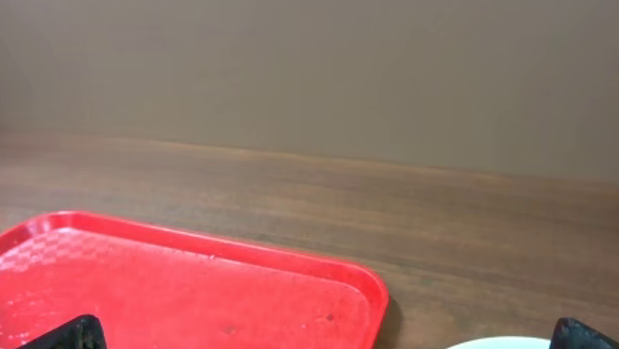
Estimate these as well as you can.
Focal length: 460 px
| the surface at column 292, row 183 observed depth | 59.6cm |
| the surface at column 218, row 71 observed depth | 68.0cm |
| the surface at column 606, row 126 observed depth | 51.8cm |
